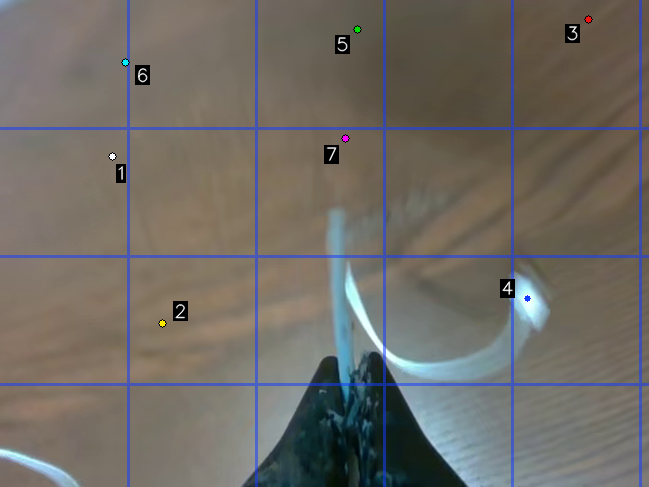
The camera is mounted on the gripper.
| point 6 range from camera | 350 mm. |
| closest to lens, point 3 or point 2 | Point 3. |
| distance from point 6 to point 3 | 336 mm. |
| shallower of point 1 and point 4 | Point 4. |
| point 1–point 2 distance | 137 mm. |
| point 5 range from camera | 307 mm. |
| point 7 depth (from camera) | 304 mm. |
